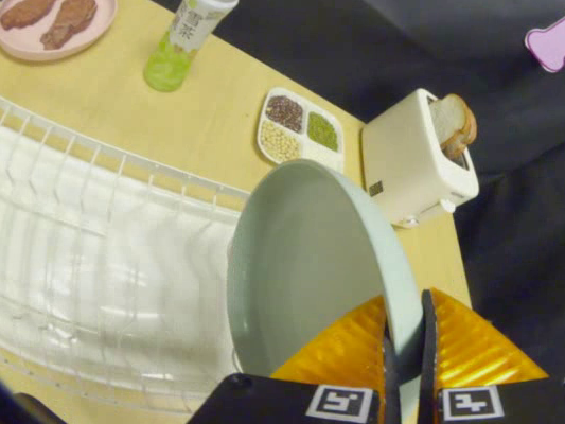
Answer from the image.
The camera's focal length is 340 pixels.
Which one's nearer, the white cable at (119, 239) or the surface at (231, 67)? no white cable in view
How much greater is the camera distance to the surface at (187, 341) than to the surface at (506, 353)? 9.5 inches
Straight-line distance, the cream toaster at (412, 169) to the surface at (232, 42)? 18.3 inches
